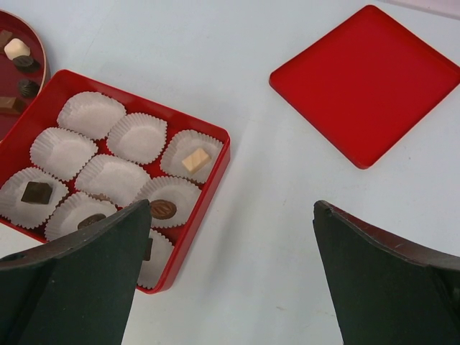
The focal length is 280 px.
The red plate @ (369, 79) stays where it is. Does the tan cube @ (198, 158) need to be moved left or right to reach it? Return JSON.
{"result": "right"}
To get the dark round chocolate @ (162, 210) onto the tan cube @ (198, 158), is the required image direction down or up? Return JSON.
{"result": "up"}
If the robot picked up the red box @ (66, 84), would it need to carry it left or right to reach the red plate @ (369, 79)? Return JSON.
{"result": "right"}
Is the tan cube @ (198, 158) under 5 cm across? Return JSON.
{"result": true}
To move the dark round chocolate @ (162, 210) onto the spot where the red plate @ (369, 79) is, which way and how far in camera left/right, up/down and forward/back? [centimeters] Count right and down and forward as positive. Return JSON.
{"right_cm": 30.1, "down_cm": -19.2, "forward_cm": 8.9}
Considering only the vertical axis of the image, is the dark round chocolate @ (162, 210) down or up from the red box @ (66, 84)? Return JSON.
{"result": "down"}
